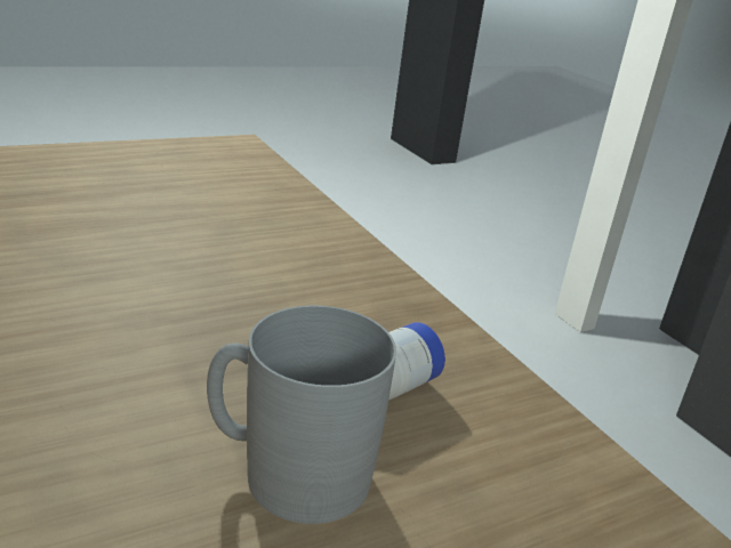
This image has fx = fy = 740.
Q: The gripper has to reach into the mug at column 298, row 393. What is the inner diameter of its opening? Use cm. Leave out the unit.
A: 8
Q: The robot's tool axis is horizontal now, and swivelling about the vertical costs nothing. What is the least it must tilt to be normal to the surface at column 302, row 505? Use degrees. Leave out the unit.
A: 4
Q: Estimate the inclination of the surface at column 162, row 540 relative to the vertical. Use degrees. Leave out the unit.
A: 90
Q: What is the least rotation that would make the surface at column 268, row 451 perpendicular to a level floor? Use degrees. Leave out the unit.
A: 2
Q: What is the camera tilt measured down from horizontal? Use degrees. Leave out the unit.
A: 27
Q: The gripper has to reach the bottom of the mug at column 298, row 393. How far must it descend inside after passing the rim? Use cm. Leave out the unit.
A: 10
